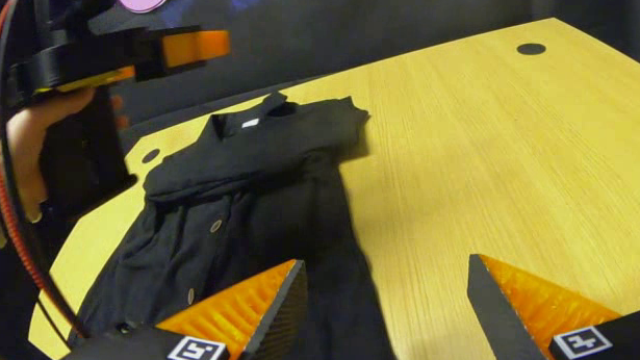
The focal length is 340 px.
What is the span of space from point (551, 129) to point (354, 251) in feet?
0.852

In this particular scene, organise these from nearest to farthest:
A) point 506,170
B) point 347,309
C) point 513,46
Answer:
point 347,309 < point 506,170 < point 513,46

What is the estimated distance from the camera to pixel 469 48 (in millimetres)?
561

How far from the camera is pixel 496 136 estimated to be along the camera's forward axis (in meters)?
0.341

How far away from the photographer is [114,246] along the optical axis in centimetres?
44.1

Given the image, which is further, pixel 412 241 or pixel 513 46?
pixel 513 46

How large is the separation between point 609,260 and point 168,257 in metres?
0.429

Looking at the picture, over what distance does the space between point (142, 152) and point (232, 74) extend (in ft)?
1.114

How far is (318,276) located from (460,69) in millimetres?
435

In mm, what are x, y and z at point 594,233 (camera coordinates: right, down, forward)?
(212, 56, 204)

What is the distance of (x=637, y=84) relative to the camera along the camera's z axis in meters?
0.292

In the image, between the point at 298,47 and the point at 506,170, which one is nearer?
the point at 506,170

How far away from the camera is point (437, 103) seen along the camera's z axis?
17.49 inches

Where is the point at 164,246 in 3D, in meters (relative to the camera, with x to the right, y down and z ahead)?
(-0.193, 0.095, 0.385)

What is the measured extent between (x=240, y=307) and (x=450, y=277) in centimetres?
18.4

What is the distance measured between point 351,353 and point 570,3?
890 mm

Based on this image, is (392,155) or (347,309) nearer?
(347,309)

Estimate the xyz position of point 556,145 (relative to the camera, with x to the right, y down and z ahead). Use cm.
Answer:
(24.3, -3.7, 29.2)

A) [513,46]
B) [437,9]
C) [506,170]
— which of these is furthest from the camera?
[437,9]

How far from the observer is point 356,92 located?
0.567m

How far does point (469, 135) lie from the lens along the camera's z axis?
0.362 meters

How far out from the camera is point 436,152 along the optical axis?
1.192ft

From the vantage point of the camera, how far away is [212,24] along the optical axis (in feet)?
2.551
